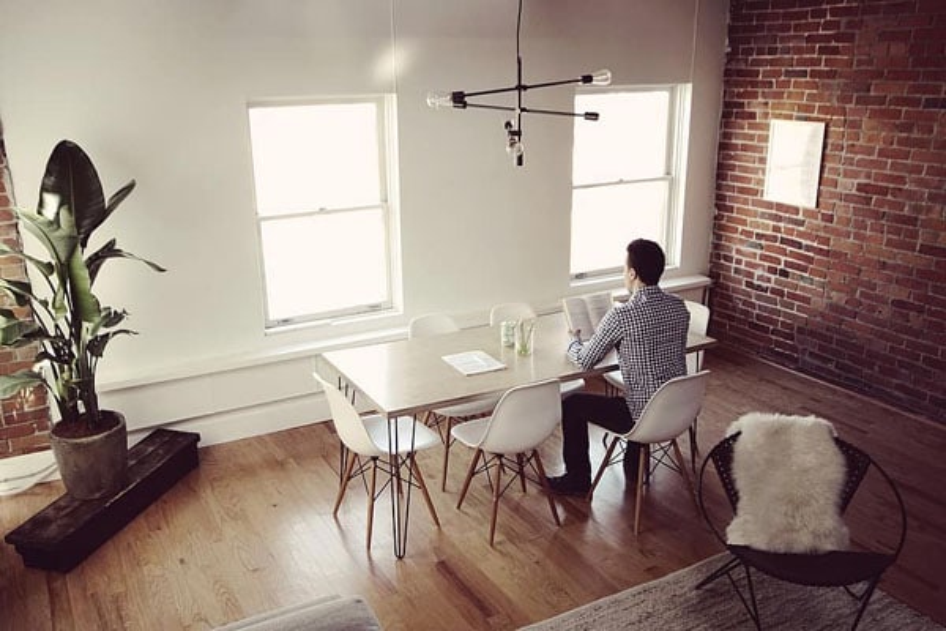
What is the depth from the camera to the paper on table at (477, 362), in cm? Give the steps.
Edges: (441, 358), (506, 366)
Actual size across the line of sight: about 32.3 cm
Size in pixels = sqrt((506 - 441)^2 + (366 - 358)^2) = 65 px
Focal length: about 840 px
Distance from the camera = focal length * actual size / size in pixels = 840 * 32.3 / 65 = 417.4 cm
